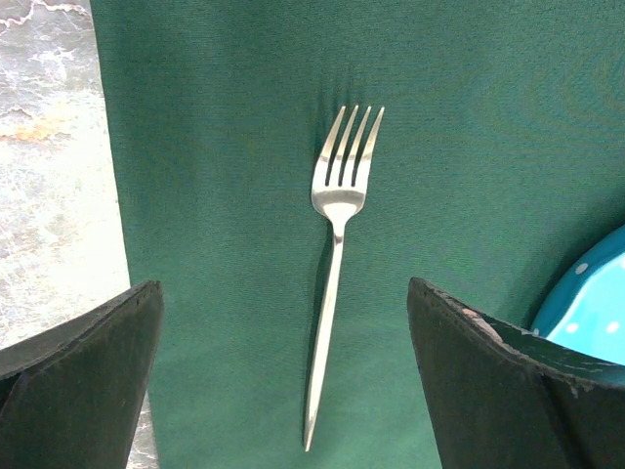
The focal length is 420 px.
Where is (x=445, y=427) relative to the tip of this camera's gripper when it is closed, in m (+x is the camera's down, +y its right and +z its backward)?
(0.033, 0.046, 0.034)

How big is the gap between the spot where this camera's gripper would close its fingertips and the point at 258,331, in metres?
0.092

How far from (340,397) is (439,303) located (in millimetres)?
168

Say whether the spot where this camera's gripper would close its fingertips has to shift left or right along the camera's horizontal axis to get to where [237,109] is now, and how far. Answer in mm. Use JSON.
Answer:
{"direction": "left", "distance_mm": 22}

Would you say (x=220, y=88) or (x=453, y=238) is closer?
(x=220, y=88)

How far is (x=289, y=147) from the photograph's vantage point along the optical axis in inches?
7.52

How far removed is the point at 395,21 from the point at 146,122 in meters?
0.112

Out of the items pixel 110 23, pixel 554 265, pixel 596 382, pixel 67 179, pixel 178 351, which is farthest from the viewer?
pixel 554 265

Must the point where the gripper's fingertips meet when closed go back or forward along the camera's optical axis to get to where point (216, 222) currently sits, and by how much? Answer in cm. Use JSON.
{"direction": "forward", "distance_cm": 5.1}

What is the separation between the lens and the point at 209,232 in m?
0.201

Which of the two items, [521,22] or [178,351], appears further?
[178,351]

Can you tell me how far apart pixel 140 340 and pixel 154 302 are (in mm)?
18

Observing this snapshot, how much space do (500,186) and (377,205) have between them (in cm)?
6.6

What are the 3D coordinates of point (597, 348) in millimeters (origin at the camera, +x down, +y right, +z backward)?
(73, 182, -278)

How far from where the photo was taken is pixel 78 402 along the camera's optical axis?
0.086m

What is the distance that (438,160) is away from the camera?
20.9cm

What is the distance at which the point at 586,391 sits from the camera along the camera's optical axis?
0.062 meters

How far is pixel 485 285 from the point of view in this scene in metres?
0.250

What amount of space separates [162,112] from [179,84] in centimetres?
1.4

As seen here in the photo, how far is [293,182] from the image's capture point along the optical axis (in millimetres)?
199

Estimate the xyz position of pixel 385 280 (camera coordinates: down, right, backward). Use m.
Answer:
(0.025, 0.039, -0.234)

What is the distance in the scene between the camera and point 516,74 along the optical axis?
0.651 feet

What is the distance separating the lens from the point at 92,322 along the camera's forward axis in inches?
3.95

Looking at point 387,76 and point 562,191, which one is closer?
point 387,76

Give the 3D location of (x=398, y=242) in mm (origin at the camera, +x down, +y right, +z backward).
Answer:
(4, 45, -225)

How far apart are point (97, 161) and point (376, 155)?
0.415 feet

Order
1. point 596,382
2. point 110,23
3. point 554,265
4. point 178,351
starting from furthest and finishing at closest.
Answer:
point 554,265 > point 178,351 > point 110,23 > point 596,382
